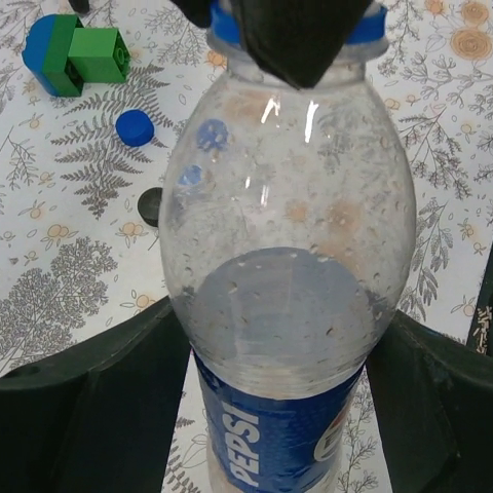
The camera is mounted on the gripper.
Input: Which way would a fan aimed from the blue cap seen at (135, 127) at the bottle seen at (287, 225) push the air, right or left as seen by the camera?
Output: right
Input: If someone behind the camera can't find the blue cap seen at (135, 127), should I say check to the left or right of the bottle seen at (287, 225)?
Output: left
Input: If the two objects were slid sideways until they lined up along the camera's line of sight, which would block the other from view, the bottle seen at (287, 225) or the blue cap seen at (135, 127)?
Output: the bottle
